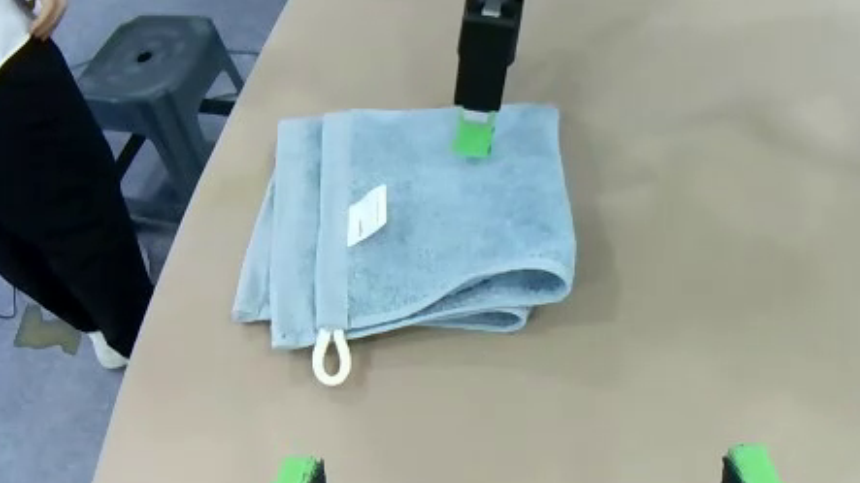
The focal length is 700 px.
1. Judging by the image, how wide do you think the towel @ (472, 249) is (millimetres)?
208 mm
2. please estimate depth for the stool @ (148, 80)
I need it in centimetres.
118.4 cm
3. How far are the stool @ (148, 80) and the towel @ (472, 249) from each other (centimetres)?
108.2 cm
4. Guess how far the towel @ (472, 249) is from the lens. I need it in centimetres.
43.2 cm
